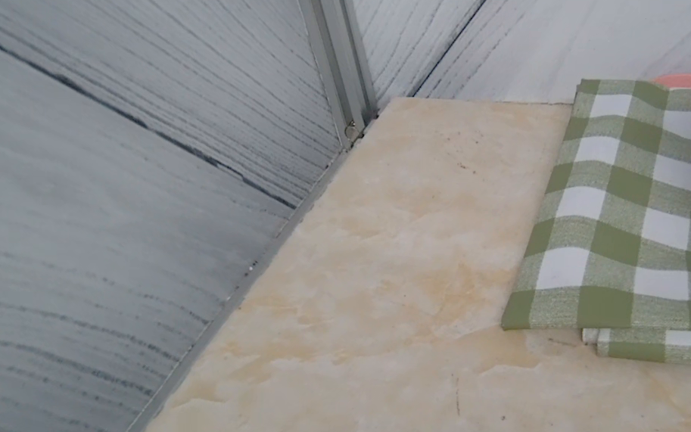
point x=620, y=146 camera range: 291 millimeters.
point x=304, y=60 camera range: 441 millimeters.
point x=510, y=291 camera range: 244 millimeters.
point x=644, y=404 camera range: 178 millimeters.
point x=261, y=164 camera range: 415 millimeters.
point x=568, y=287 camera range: 218 millimeters.
